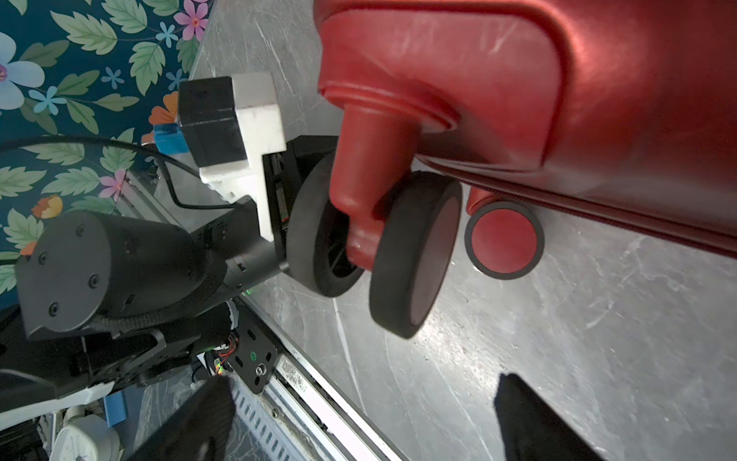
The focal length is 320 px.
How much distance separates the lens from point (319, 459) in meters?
0.38

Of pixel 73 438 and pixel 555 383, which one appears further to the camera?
pixel 73 438

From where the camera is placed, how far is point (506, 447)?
94 millimetres

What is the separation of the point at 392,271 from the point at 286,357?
34.4 cm

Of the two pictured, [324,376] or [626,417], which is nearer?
[626,417]

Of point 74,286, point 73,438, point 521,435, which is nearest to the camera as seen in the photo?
point 521,435

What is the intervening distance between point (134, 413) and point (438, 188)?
0.66 m

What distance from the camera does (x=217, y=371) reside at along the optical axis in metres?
0.44

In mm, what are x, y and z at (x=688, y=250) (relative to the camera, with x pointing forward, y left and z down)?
(236, -225, 12)

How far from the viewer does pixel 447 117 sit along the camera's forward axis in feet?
0.27

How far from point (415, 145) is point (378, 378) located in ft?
0.98

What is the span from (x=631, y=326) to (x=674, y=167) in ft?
0.80

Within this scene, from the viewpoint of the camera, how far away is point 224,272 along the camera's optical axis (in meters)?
0.23

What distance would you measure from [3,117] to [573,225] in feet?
2.22

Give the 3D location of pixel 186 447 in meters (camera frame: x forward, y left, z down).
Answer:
(0.074, 0.040, 0.044)

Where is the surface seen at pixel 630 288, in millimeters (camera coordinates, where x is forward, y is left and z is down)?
(252, -196, 40)

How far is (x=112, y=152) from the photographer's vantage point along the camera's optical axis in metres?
0.52

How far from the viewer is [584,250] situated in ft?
0.86

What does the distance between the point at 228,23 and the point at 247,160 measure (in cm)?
38.0

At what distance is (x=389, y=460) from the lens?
342 mm

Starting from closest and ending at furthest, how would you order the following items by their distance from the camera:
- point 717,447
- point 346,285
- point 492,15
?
point 492,15, point 346,285, point 717,447

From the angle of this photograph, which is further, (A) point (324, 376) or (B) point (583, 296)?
(A) point (324, 376)

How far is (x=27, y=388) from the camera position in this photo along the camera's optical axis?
19.9 centimetres
